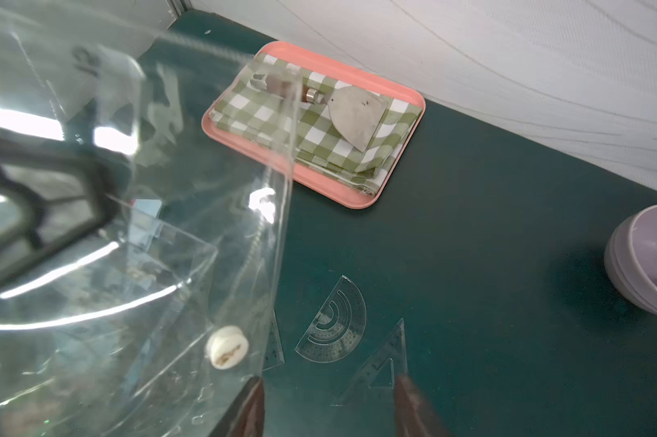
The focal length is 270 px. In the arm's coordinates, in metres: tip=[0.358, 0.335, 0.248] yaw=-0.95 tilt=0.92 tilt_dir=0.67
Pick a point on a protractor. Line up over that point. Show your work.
Protractor: at (334, 328)
Going straight down, the gripper lands at: (336, 384)
Gap right in the picture ≈ -0.003 m
Gap up in the picture ≈ 0.056 m
Picture right, in the arm's axes = (cos(yaw), sin(yaw)) = (cos(-0.95), sin(-0.95)) = (0.582, -0.813)
Picture up, in the arm's axes = (-sin(yaw), cos(yaw)) = (0.813, 0.582)
Move = gap right · picture right + gap up · picture up = -0.003 · (0.582, -0.813) + 0.056 · (0.813, 0.582) = (0.044, 0.035) m
Target = tip + move = (0.358, 0.335) + (0.044, 0.035) = (0.402, 0.370) m
Length of the move = √(0.044² + 0.035²) = 0.056 m
Lined up before the move (within 0.02 m)? 0.056 ≥ 0.02, so no
